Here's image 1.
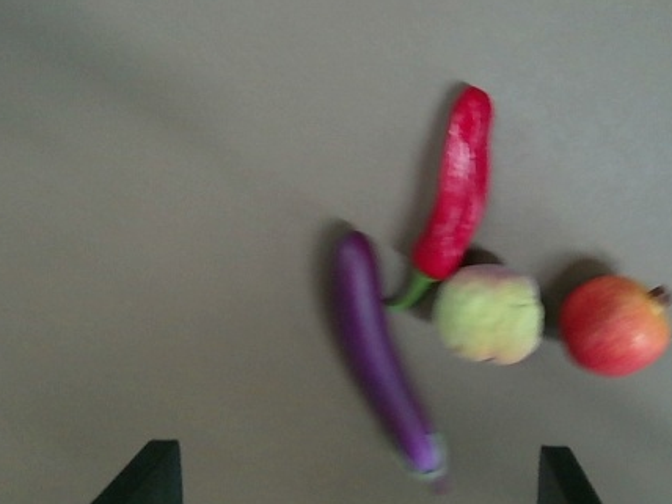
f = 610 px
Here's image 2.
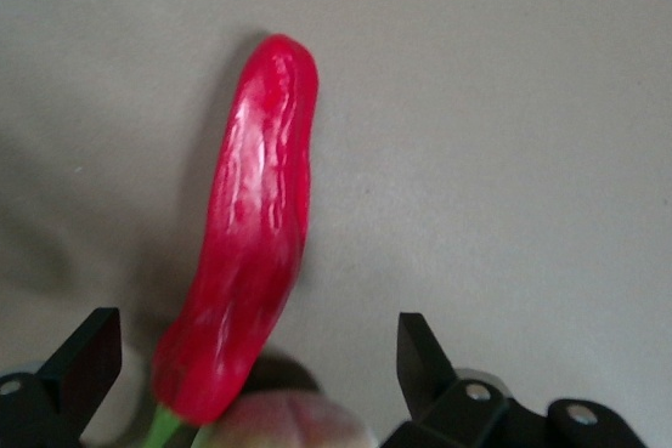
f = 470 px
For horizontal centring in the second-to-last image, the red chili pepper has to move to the left.
